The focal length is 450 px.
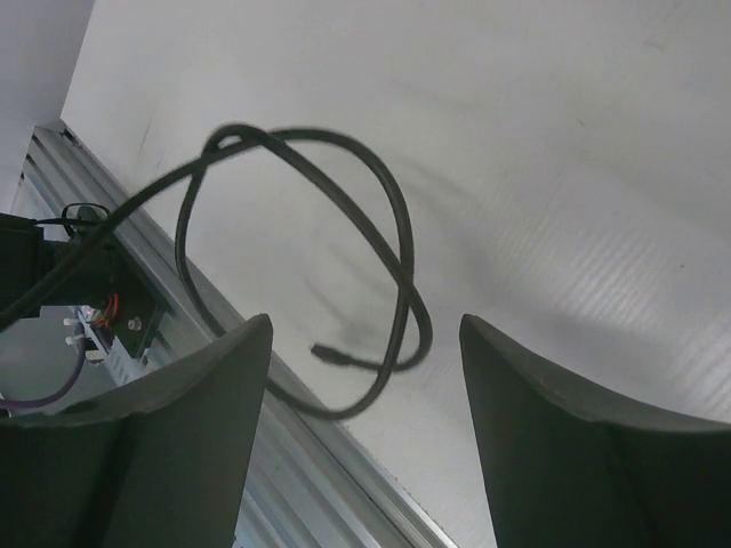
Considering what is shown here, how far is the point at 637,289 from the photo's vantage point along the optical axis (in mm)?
205

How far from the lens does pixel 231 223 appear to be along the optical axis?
1.206ft

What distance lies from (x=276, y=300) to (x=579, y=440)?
0.936 ft

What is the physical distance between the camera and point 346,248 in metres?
0.30

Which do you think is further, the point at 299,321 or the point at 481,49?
the point at 299,321

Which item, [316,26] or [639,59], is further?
[316,26]

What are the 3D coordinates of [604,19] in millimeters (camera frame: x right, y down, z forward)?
(118, -129, 218)

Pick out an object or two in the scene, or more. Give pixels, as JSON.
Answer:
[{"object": "black cable", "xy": [388, 228]}]

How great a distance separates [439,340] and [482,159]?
0.11 metres

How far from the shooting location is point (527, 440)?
0.09 meters

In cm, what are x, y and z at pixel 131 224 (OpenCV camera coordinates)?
(-24.1, -5.7, 45.5)

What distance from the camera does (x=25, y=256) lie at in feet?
1.21

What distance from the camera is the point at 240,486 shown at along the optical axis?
0.12 metres

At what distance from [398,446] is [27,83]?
662 mm

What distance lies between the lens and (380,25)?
29.4 cm

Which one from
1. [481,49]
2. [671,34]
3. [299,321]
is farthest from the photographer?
[299,321]

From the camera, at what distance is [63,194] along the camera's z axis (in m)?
0.55

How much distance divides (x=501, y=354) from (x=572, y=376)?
1.7 cm
